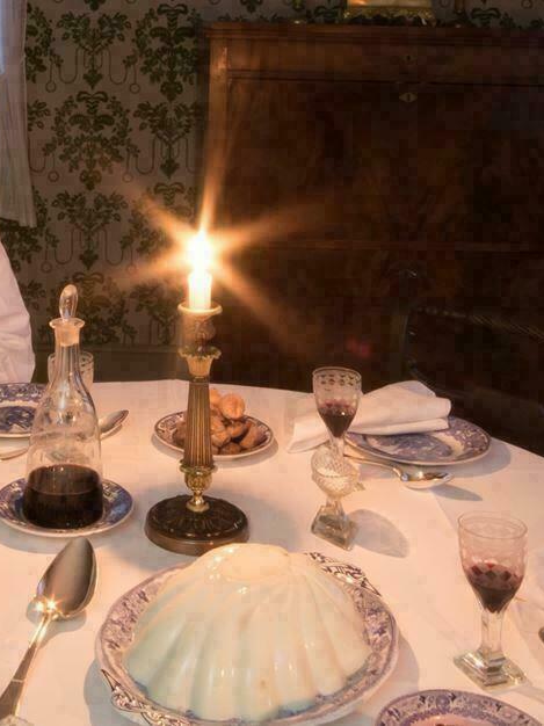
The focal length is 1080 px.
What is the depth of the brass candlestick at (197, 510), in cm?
145.4
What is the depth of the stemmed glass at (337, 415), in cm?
160.2
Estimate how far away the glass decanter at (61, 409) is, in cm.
150.8
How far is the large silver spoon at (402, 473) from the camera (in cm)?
166.9
